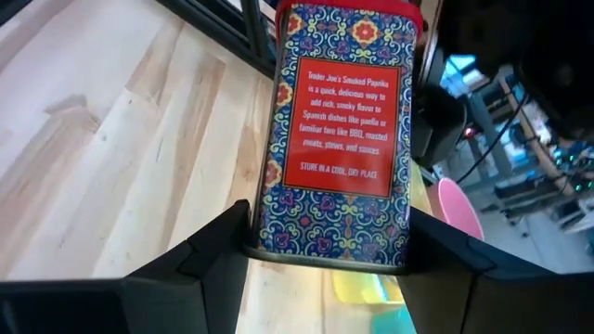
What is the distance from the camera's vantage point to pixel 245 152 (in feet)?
1.200

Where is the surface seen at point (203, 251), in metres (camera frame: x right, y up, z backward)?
(-0.021, -0.020, -0.069)

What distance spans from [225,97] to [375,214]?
338 millimetres

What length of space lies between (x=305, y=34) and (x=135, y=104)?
10.45 inches

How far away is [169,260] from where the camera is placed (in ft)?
0.215

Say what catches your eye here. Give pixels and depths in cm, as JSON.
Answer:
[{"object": "patterned blue smoked-paprika tin", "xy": [336, 130], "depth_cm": 8.1}]

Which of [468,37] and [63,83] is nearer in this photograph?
[468,37]

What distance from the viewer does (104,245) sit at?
0.230m

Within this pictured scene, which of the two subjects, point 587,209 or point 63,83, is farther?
point 587,209

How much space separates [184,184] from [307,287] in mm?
178

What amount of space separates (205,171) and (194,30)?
204mm

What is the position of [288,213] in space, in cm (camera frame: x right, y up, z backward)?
(-0.2, -1.2, -7.7)

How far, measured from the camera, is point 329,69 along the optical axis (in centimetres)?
8.4

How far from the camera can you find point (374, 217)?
0.255 feet

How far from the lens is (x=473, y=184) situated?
298.7cm

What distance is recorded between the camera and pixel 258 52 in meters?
0.430

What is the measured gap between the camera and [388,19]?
0.087m

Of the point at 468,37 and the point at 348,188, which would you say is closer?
the point at 348,188
